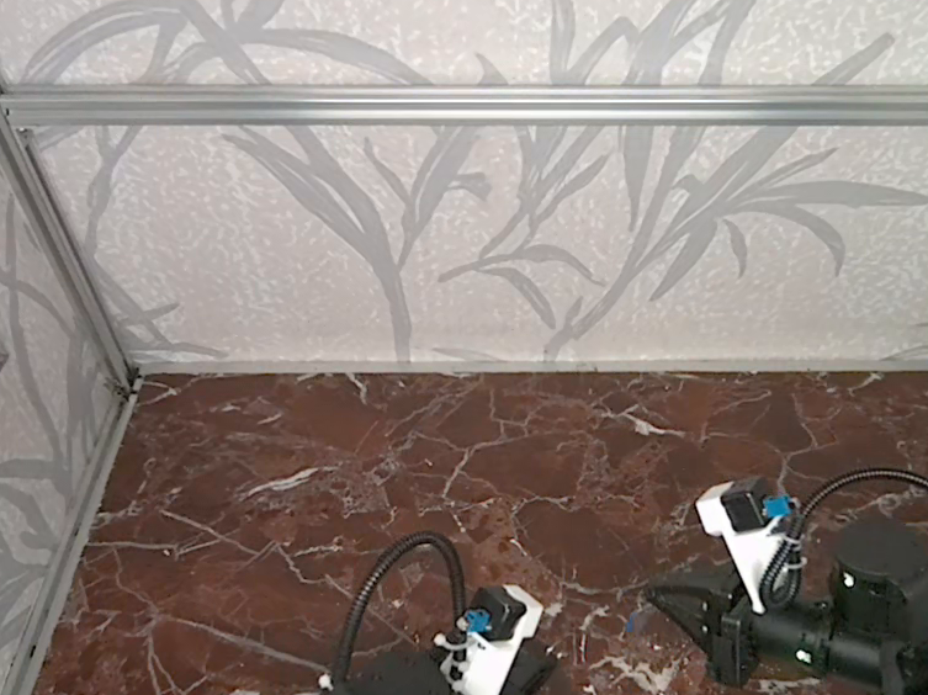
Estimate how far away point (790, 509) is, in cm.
63.8
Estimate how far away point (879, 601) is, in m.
0.58
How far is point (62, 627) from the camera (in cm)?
99.4
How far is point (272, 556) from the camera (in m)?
1.05
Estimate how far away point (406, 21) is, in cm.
92.2
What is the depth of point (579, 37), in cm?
93.5
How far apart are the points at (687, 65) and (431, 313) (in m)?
0.45
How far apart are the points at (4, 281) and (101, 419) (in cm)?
27.5
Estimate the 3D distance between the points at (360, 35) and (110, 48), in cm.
25.8
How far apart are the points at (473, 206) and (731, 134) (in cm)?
30.8
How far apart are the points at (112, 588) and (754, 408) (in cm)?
81.7
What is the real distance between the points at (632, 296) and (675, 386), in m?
0.13
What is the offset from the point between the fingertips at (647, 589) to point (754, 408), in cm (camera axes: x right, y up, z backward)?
20.9, 16.8, -45.5
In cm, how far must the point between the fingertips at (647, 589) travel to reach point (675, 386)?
52.9
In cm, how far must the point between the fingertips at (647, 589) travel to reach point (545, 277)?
55.0
